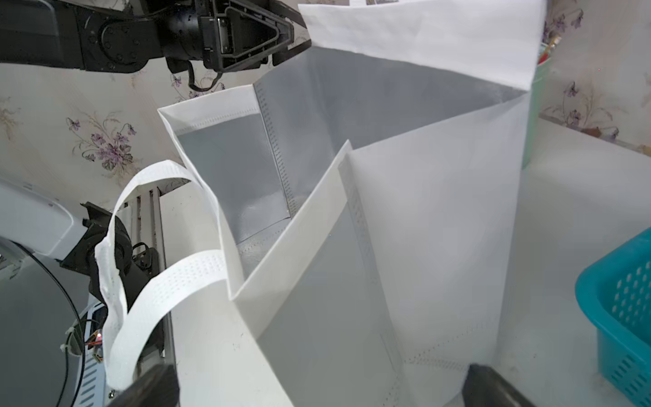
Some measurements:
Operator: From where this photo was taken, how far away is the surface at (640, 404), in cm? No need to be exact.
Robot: 26 cm
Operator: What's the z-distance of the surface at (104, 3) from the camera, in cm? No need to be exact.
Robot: 53 cm
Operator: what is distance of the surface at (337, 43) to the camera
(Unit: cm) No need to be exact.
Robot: 23 cm
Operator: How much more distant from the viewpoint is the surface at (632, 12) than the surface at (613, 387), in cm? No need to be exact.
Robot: 17 cm
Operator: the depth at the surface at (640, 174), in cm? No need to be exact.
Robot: 44 cm
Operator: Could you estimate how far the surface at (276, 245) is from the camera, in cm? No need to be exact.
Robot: 10 cm
